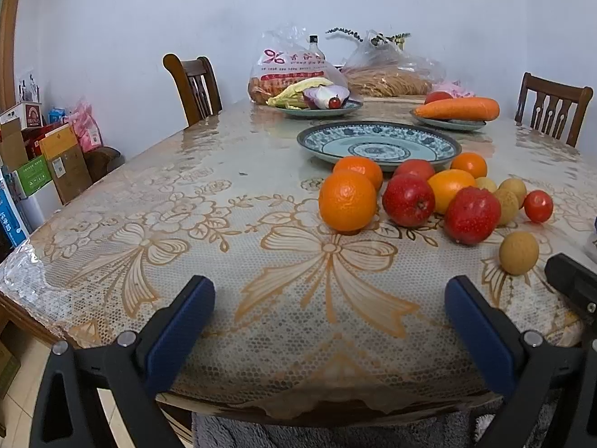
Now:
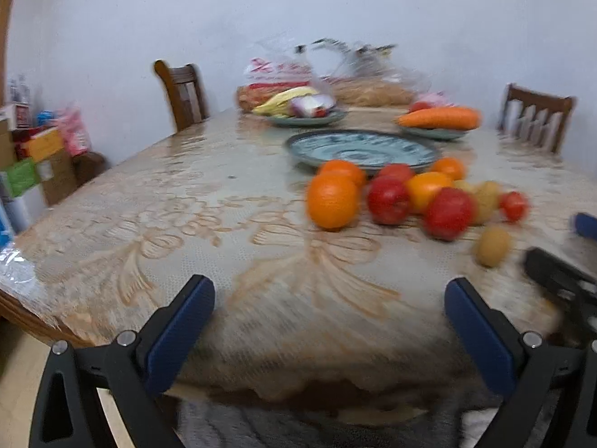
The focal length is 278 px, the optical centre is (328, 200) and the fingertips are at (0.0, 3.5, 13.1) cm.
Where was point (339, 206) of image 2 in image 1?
[355, 208]
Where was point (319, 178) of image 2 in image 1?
[334, 176]
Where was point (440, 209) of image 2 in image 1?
[462, 210]
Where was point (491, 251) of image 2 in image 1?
[516, 257]
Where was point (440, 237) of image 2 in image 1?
[461, 241]
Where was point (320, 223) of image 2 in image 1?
[334, 226]
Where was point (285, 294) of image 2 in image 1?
[295, 307]
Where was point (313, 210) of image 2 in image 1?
[327, 212]
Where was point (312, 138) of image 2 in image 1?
[327, 130]
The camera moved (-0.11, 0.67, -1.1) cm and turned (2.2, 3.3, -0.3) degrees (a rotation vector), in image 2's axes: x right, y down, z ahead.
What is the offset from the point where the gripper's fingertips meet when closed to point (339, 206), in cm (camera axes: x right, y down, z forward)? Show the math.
Match in image 1: (355, 208)
Lens distortion: small
With the camera's turn undone = (355, 208) rotated by (-2.2, -3.3, 0.3) degrees = (339, 219)
Shift in y = 219 - 206 = 13 px
Pixels from centre = 219 - 200 = 19 px
Depth = (focal length · move down - pixels from centre · move ahead) / shift = (278 · 0.67 - 19 · (-1.1)) / 13 = (186.26 - (-20.9)) / 13 = 207.16 / 13 = 15.9 cm
Right of the camera = (x - centre x) · depth / focal length = (339 - 328) · 15.9 / 278 = 0.6 cm
Down from the camera = (y - centre y) · depth / focal length = (206 - 200) · 15.9 / 278 = 0.3 cm
From the fingertips = (right, down, depth) - fingertips = (0.6, 0.3, 15.9) - (0.0, 3.5, 13.1) = (0.6, -3.2, 2.8) cm
Between the fingers? no
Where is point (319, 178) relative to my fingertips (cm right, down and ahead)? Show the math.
Match in image 1: (334, 176)
Lens distortion: small
With the camera's turn undone = (334, 176) rotated by (-2.2, -3.3, 0.3) degrees = (318, 187)
Shift in y = 187 - 178 = 9 px, too small to triangulate
Depth by eye ≈ 16.5 cm
Right of the camera = (x - centre x) · depth / focal length = (319 - 328) · 16.5 / 278 = -0.5 cm
Down from the camera = (y - centre y) · depth / focal length = (178 - 200) · 16.5 / 278 = -1.3 cm
From the fingertips = (right, down, depth) - fingertips = (-0.5, -1.3, 16.5) - (0.0, 3.5, 13.1) = (-0.5, -4.8, 3.4) cm
Between the fingers? no
